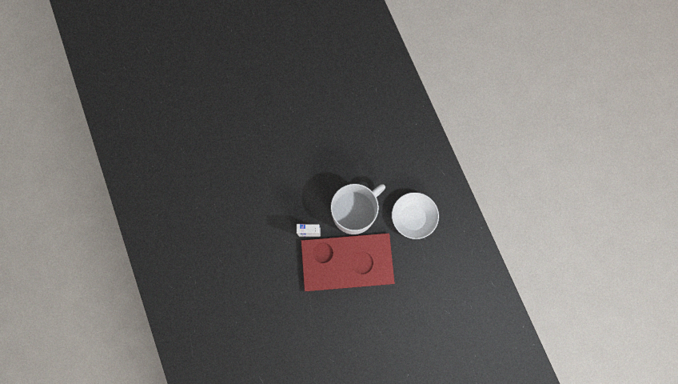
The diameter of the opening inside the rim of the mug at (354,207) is 8.2cm.
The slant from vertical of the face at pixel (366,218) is 90°.
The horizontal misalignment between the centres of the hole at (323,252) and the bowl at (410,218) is 18.6cm.
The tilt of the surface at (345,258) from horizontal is 0°.
